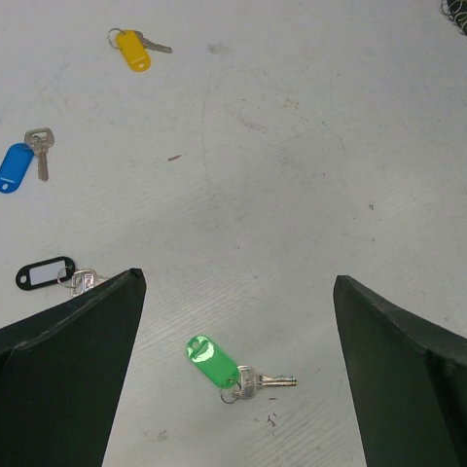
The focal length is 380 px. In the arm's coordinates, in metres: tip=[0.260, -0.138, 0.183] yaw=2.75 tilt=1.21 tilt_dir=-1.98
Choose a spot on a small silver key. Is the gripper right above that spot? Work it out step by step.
Small silver key: at (253, 381)
Going straight down, the gripper lands at: (234, 325)
Error right in the picture ≈ 0.016 m
Error up in the picture ≈ -0.043 m
Picture right, in the arm's axes = (cos(yaw), sin(yaw)) = (cos(2.75), sin(2.75)) = (-0.924, 0.382)
Picture up, in the arm's axes = (-sin(yaw), cos(yaw)) = (-0.382, -0.924)
Move = error right × picture right + error up × picture up = 0.016 × (-0.924, 0.382) + (-0.043) × (-0.382, -0.924) = (0.002, 0.046) m
New position = tip + move = (0.260, -0.138) + (0.002, 0.046) = (0.262, -0.092) m
Distance to move = √(0.002² + 0.046²) = 0.046 m
Lined up (within 0.02 m)? 0.046 ≥ 0.02, so no
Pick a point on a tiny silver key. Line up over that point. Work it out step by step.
Tiny silver key: at (39, 140)
Going straight down, the gripper lands at: (234, 325)
Error right in the picture ≈ -0.183 m
Error up in the picture ≈ 0.161 m
Picture right, in the arm's axes = (cos(yaw), sin(yaw)) = (cos(2.75), sin(2.75)) = (-0.924, 0.382)
Picture up, in the arm's axes = (-sin(yaw), cos(yaw)) = (-0.382, -0.924)
Move = error right × picture right + error up × picture up = -0.183 × (-0.924, 0.382) + 0.161 × (-0.382, -0.924) = (0.108, -0.219) m
New position = tip + move = (0.260, -0.138) + (0.108, -0.219) = (0.368, -0.357) m
Distance to move = √(0.108² + (-0.219)²) = 0.244 m
Lined up before moving (within 0.02 m)? 0.244 ≥ 0.02, so no
